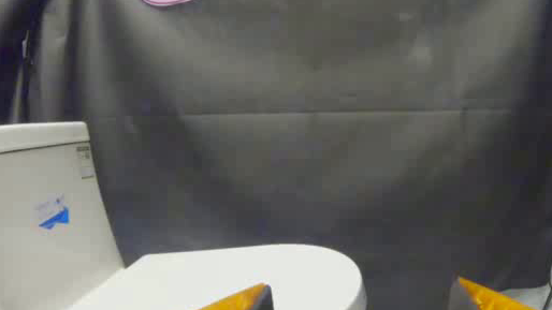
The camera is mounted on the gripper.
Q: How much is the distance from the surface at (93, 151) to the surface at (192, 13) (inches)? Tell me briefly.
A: Around 19.3 inches, point to point.
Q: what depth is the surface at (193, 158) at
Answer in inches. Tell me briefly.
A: Maybe 33.9 inches.
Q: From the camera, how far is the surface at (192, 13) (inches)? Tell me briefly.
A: I'd say 32.9 inches.
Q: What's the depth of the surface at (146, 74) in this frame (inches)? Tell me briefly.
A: Roughly 33.8 inches.
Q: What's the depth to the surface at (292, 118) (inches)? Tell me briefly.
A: The camera is 32.2 inches from the surface at (292, 118).
